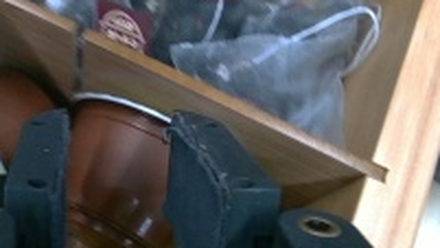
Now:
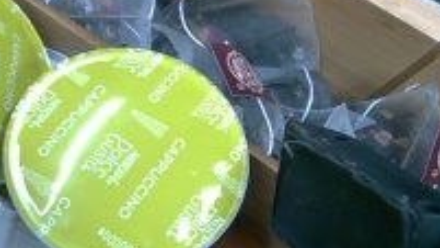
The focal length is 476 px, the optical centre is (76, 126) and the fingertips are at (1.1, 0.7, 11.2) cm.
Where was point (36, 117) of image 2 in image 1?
out of view
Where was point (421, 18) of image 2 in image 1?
out of view
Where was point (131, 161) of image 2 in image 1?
out of view
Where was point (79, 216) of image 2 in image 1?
out of view
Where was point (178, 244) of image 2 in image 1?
out of view
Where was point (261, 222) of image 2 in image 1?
[38, 65]
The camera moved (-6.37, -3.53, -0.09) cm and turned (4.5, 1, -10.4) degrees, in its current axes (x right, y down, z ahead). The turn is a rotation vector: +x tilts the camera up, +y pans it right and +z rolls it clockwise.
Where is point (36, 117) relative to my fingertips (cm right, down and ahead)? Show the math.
Same point in image 1: out of view, so can't triangulate
Depth by eye ≈ 11.0 cm
Right of the camera = (x - centre x) · depth / focal length = (36 - 76) · 11.0 / 476 = -0.9 cm
Down from the camera = (y - centre y) · depth / focal length = (117 - 126) · 11.0 / 476 = -0.2 cm
Offset = (right, down, depth) - fingertips = (-0.9, -0.2, 11.0) - (1.1, 0.7, 11.2) = (-2.0, -0.9, -0.2) cm
Is that point where the fingertips would close? maybe
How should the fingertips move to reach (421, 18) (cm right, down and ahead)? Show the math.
Same point in image 1: out of view, so can't triangulate
Depth by eye ≈ 13.9 cm
Right of the camera = (x - centre x) · depth / focal length = (421 - 76) · 13.9 / 476 = 10.1 cm
Down from the camera = (y - centre y) · depth / focal length = (18 - 126) · 13.9 / 476 = -3.2 cm
Offset = (right, down, depth) - fingertips = (10.1, -3.2, 13.9) - (1.1, 0.7, 11.2) = (9.0, -3.9, 2.7) cm
Is that point where the fingertips would close? no
